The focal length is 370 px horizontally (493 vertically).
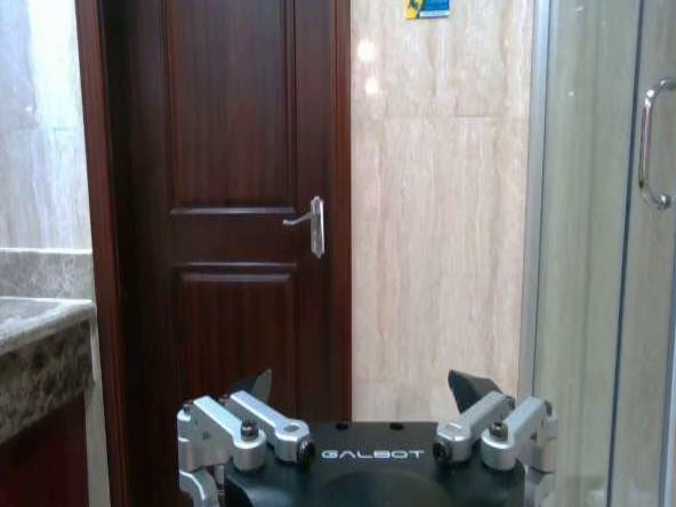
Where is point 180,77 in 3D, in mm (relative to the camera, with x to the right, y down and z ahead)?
(-507, -429, 1204)

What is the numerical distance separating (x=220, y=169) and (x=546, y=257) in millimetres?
1000

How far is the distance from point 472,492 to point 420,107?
40.55 inches

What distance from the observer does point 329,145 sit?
1083 millimetres

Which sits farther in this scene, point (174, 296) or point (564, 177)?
point (174, 296)

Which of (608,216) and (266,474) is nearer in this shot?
(266,474)

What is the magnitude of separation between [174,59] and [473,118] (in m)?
0.94

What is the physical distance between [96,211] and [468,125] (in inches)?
44.51

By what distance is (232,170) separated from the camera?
1211mm

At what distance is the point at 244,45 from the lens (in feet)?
3.87

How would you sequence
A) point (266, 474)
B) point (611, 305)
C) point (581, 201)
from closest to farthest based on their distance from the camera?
point (266, 474) < point (611, 305) < point (581, 201)

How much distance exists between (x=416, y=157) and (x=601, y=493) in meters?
0.73

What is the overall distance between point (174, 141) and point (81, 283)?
0.44 meters

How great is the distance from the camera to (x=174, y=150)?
4.007ft

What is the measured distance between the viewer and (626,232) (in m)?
0.67

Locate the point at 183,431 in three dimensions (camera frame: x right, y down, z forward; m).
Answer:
(-0.062, 0.053, 0.147)

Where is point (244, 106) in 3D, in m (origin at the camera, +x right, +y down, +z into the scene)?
(-0.297, -0.354, 1.194)

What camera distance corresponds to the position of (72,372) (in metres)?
1.10

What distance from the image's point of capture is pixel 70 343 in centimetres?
109.3

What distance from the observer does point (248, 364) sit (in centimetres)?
125.5

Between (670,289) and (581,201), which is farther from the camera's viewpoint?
(581,201)

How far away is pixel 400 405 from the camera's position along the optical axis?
1.12 m

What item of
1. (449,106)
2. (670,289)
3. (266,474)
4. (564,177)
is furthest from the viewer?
(449,106)
